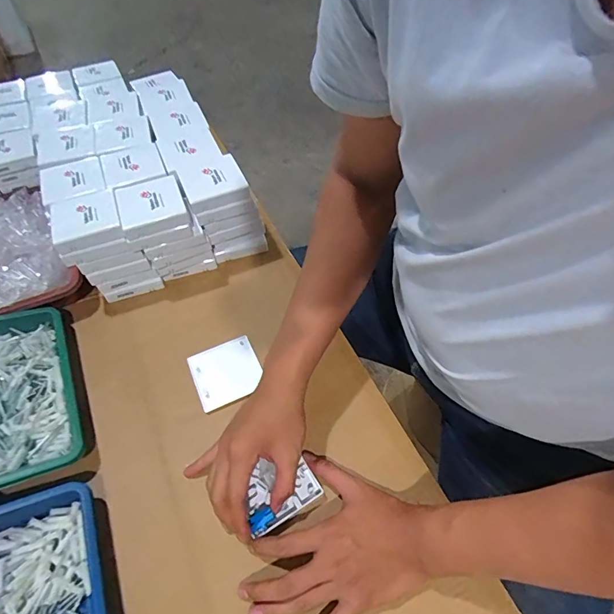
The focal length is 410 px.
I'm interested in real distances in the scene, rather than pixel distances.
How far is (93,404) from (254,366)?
0.696 ft

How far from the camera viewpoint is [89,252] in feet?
1.81

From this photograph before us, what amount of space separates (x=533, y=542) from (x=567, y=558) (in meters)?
0.02

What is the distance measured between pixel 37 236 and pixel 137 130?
236mm

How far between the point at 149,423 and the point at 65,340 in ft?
0.56

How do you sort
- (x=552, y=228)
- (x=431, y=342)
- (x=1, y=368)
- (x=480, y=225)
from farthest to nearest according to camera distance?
(x=1, y=368) → (x=431, y=342) → (x=480, y=225) → (x=552, y=228)

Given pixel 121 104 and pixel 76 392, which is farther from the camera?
pixel 121 104

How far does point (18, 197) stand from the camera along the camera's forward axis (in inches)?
26.20

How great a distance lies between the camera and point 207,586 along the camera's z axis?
0.43 meters

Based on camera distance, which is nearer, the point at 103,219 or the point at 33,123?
the point at 103,219

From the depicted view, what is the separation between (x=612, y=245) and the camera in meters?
0.20

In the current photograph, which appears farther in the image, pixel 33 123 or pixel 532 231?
pixel 33 123

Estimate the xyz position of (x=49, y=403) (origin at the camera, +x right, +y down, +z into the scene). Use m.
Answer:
(-0.320, 0.121, 0.509)

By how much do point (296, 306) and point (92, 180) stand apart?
0.38 meters

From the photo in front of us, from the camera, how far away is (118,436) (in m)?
0.51

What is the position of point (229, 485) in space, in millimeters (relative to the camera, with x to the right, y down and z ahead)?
(-75, 172, 394)

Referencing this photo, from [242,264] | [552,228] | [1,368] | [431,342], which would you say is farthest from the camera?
[242,264]

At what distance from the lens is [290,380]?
0.43m

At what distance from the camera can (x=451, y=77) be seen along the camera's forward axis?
0.22 m

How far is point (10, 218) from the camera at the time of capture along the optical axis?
64.6cm

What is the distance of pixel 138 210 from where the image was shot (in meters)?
0.56

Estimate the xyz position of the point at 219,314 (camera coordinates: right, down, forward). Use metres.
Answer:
(-0.133, 0.012, 0.625)

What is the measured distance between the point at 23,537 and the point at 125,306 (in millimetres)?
314
